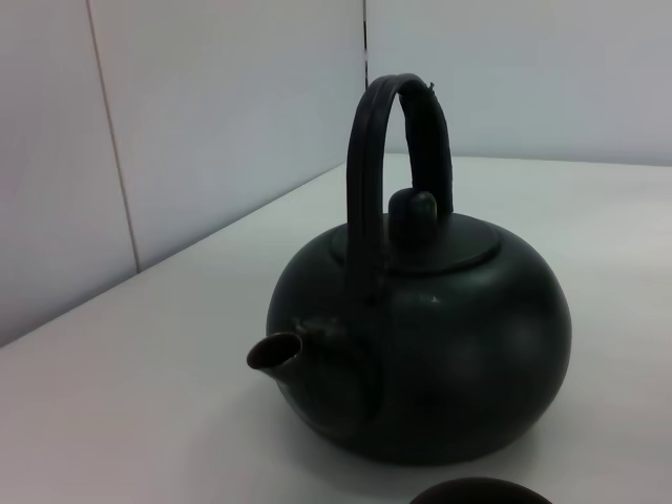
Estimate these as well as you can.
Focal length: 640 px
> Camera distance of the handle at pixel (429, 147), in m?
0.300 metres
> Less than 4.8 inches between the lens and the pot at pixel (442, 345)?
No
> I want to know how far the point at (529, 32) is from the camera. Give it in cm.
70.3 centimetres
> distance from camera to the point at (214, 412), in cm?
32.1 centimetres
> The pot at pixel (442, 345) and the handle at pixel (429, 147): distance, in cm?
10.6 centimetres
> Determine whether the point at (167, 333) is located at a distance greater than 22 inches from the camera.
No
